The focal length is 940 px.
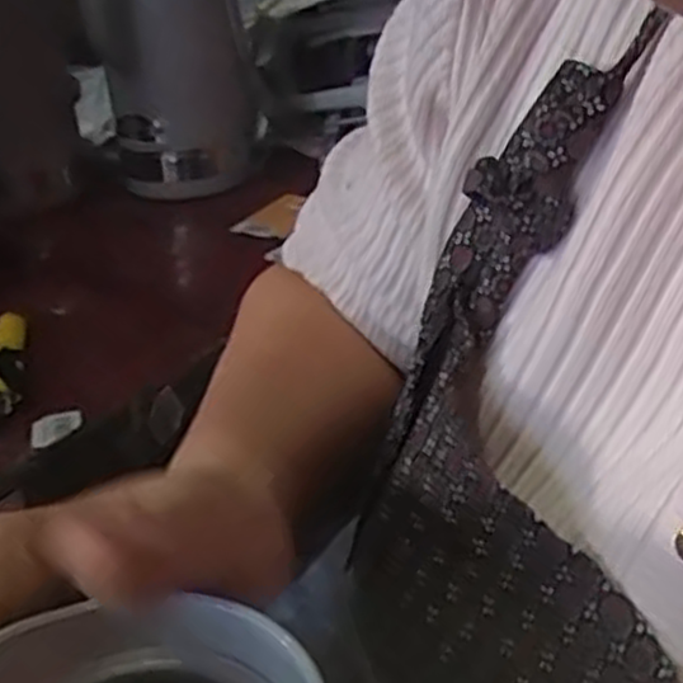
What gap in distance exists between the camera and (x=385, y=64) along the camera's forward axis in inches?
13.31

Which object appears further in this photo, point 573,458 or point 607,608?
point 573,458

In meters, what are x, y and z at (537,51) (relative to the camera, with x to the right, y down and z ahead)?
(0.055, -0.081, 0.258)

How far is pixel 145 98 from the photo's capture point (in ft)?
2.886

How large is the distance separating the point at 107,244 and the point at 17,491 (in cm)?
35.9

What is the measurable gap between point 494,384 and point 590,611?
66 mm

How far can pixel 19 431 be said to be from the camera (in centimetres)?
56.8

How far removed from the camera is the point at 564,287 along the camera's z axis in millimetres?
241

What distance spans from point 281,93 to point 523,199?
0.821m

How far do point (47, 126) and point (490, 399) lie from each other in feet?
3.043

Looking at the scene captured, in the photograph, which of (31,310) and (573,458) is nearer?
(573,458)

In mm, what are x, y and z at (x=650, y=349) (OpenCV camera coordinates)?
(77, 2, 235)

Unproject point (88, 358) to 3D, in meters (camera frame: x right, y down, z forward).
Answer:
(-0.181, 0.012, 0.683)

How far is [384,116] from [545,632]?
183 millimetres

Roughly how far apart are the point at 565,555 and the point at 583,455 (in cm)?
3.0

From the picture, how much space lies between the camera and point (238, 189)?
0.944 metres

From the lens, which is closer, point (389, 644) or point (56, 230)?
point (389, 644)

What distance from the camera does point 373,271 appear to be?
36.7 centimetres

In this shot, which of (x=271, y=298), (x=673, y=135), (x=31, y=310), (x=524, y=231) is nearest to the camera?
(x=673, y=135)

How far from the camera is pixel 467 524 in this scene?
256mm

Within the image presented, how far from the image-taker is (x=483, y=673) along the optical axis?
25.4 centimetres

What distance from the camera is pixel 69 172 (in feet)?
3.152

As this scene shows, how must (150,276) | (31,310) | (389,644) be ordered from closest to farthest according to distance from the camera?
(389,644)
(31,310)
(150,276)
